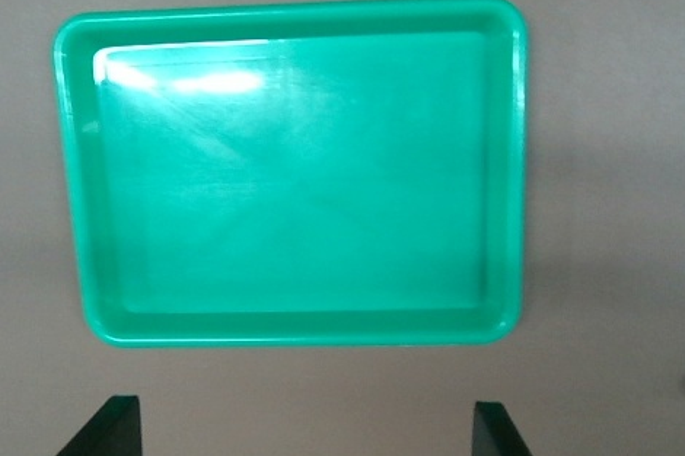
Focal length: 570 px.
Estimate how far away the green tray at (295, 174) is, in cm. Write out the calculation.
True size ≈ 33.7 cm
Opposite edges: (69, 184), (522, 167)
Apparent size = √((522 − 69)² + (184 − 167)²) = 453 px
Distance from the camera = focal length × true size / apparent size = 570 × 33.7 / 453 = 42.4 cm
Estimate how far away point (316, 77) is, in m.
0.421
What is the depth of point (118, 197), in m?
0.446
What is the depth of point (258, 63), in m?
0.421
